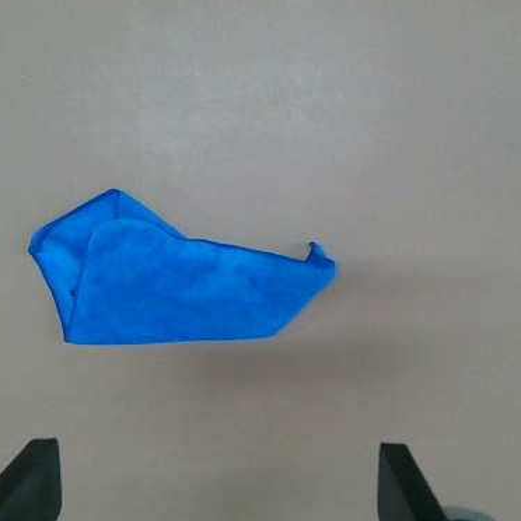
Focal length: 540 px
The left/right gap between the gripper fingers and the towel at pixel 130,282 measures 11.5 cm to the left.
The towel at pixel 130,282 lies ahead of the gripper tips, along the gripper axis, by 38.4 cm.
